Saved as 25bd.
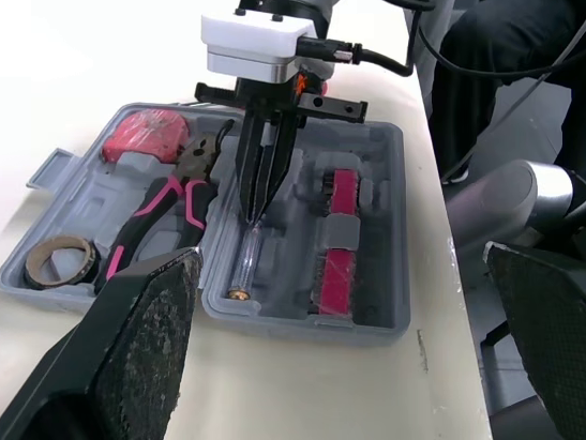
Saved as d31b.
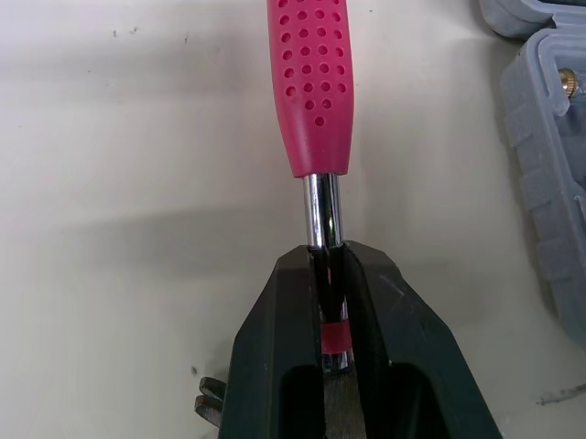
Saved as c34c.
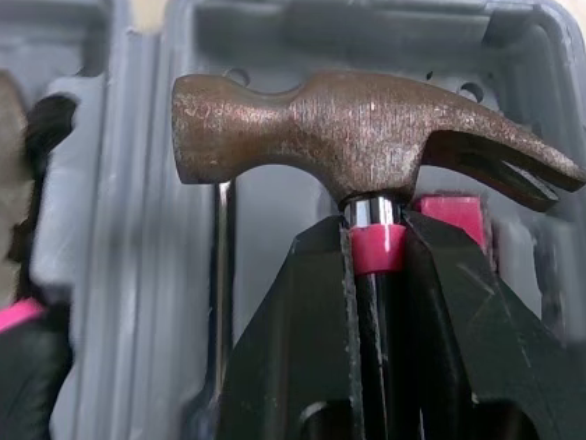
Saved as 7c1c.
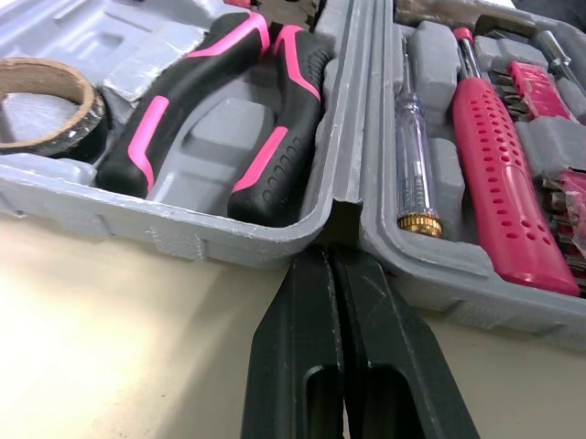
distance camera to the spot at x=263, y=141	11.6 cm
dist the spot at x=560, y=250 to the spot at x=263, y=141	9.4 cm
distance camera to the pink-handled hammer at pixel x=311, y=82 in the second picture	9.4 cm
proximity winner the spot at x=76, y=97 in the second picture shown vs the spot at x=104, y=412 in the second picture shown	the spot at x=104, y=412 in the second picture shown
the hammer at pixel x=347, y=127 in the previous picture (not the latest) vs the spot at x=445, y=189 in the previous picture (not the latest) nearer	the hammer at pixel x=347, y=127 in the previous picture (not the latest)
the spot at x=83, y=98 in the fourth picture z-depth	10.9 cm
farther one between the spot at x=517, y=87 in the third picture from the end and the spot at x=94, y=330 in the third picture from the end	the spot at x=517, y=87 in the third picture from the end
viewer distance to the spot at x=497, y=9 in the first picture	86.8 cm
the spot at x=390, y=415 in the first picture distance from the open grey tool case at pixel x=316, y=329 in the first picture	5.9 cm
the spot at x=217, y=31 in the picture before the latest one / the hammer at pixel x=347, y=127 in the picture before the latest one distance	7.1 cm
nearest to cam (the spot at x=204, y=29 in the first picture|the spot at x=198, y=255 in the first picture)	the spot at x=198, y=255 in the first picture
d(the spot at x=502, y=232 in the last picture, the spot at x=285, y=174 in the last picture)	6.1 cm
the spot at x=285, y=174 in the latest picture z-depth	9.8 cm
